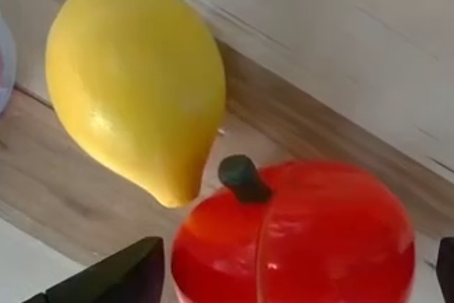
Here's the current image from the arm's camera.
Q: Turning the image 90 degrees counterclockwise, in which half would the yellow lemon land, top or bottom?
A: bottom
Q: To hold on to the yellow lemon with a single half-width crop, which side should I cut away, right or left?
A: right
